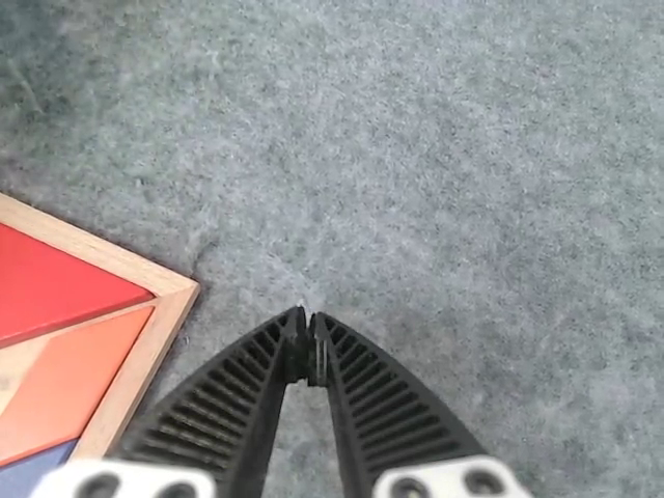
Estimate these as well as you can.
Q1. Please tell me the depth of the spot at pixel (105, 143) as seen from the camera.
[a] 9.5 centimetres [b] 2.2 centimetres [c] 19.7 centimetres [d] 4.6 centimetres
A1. c

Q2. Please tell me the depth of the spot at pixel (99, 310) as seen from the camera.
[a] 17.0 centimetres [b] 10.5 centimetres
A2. a

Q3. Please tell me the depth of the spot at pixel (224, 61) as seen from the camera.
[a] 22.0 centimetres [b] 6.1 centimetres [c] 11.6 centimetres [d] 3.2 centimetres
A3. a

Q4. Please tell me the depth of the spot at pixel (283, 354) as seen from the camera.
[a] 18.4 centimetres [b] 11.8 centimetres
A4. b

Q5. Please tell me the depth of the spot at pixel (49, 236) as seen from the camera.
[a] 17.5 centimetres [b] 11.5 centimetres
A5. a

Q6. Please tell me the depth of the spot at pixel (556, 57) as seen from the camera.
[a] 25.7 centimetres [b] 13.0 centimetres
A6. a

